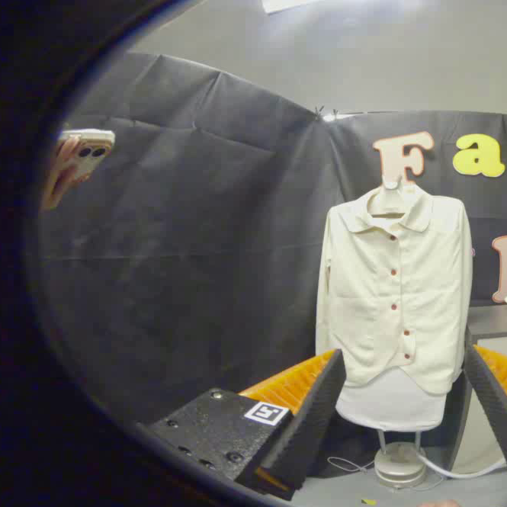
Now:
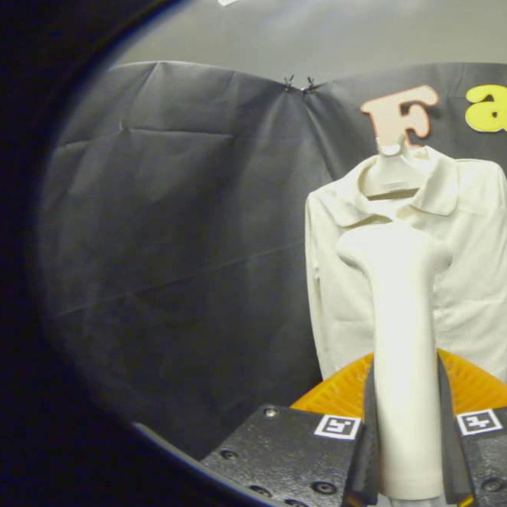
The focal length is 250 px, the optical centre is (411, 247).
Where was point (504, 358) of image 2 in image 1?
[453, 335]
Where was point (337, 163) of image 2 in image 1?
[348, 187]
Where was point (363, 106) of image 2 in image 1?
[375, 143]
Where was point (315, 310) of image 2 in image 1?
[321, 290]
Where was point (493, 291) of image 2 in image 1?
[447, 284]
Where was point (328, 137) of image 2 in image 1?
[343, 165]
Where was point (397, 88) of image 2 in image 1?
[403, 131]
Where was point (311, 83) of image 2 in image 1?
[335, 116]
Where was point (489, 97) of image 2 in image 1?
[475, 144]
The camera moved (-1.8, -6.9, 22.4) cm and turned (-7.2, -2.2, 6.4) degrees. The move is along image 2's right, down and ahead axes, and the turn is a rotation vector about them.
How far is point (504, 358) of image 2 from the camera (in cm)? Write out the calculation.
In image 1: (453, 335)
Lens distortion: too large to triangulate
Depth by eye ≈ 40.2 cm
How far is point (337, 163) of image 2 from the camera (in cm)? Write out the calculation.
In image 1: (348, 187)
Lens distortion: too large to triangulate
Depth by eye ≈ 77.6 cm
